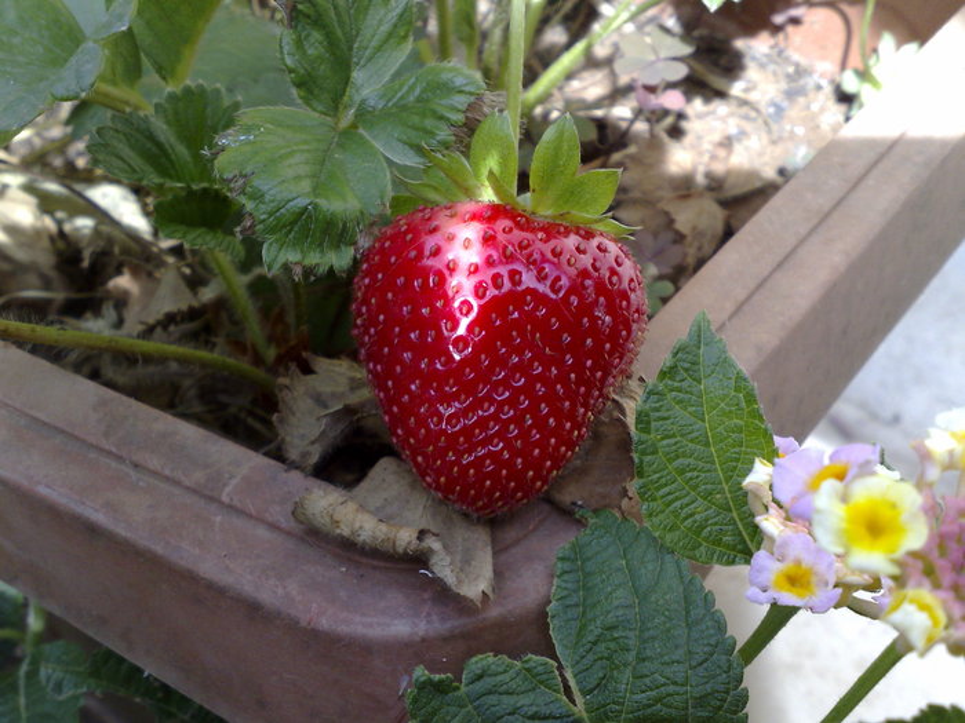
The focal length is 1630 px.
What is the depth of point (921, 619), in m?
0.162
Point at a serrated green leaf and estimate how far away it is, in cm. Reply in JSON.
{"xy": [701, 451], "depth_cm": 20.2}
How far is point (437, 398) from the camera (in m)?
0.207
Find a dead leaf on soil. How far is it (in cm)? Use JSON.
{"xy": [405, 526], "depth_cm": 20.8}
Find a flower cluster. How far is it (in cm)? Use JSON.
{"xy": [865, 533], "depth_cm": 16.4}
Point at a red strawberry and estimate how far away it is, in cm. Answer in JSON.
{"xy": [494, 344], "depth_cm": 20.5}
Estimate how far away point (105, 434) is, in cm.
22.3
